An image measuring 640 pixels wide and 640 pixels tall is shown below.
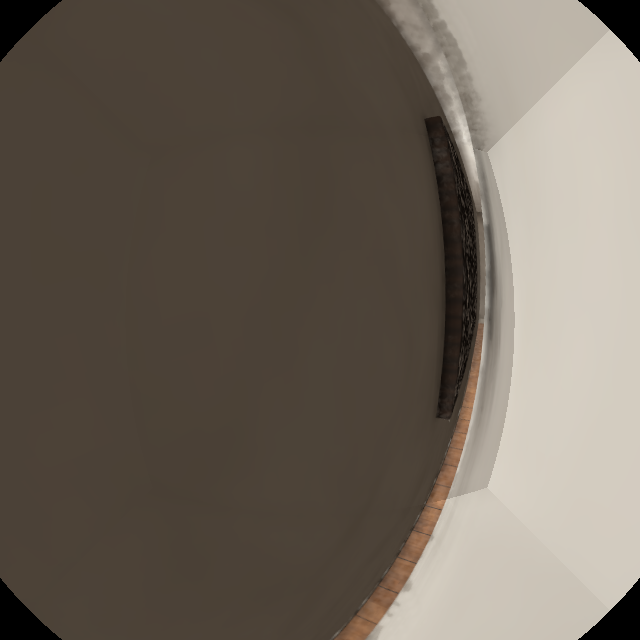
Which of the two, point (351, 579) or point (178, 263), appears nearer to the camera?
point (178, 263)

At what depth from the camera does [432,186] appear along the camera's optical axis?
0.581 metres

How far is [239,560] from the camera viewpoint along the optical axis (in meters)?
0.145

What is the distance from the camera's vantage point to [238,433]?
6.00 inches

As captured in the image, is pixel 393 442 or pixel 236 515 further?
pixel 393 442

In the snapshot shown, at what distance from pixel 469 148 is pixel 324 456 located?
291.7cm

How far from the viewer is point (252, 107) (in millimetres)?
132

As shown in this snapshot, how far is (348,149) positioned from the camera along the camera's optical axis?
0.234 metres

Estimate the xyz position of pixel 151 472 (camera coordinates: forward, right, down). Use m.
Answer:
(0.101, -0.097, 0.088)

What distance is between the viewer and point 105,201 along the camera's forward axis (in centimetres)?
7.7

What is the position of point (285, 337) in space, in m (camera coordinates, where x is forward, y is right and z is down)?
(0.184, -0.026, 0.013)

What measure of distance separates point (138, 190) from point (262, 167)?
0.295ft

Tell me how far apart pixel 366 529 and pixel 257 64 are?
751mm

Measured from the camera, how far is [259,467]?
0.551 ft

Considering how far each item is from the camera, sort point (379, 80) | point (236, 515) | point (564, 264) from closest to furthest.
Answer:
1. point (564, 264)
2. point (236, 515)
3. point (379, 80)

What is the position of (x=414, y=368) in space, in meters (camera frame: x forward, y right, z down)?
(0.479, 0.195, 0.100)

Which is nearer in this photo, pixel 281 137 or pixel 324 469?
pixel 281 137

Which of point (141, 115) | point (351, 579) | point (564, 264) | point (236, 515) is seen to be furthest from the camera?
point (351, 579)

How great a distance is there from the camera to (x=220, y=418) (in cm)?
14.1

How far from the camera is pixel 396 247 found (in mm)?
352

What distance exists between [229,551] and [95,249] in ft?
0.798

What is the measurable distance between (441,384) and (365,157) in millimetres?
797

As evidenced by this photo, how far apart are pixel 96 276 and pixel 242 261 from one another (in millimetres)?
89
